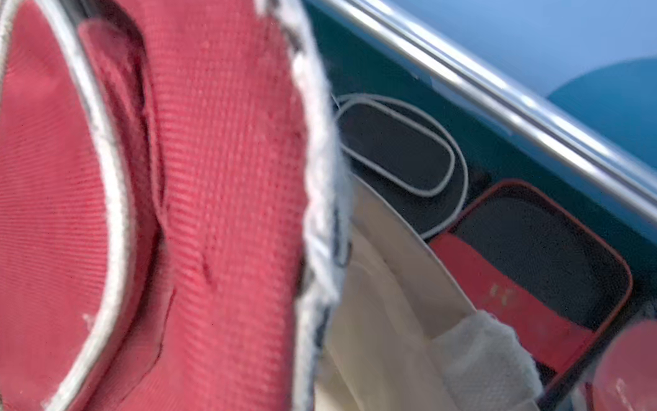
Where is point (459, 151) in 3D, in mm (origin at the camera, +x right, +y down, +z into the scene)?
(149, -58, 576)

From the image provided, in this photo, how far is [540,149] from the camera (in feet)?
1.875

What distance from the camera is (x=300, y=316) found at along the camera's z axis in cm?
6.0

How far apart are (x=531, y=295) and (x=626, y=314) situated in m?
0.096

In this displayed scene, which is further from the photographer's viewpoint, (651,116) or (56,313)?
(651,116)

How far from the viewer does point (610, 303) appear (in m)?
0.513

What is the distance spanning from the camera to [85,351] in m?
0.093

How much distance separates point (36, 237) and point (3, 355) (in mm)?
52

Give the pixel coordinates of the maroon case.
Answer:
(145, 220)

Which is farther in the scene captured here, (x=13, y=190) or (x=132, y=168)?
(x=13, y=190)

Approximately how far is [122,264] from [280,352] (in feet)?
0.146

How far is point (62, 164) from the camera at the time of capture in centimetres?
9.6

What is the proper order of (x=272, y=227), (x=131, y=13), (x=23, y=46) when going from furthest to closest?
(x=23, y=46), (x=131, y=13), (x=272, y=227)

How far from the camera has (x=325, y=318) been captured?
6.1 cm

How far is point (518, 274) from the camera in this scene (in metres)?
0.506

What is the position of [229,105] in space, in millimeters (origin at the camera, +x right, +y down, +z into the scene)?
(-15, -14, 61)

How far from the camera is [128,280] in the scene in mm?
83

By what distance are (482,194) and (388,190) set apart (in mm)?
111
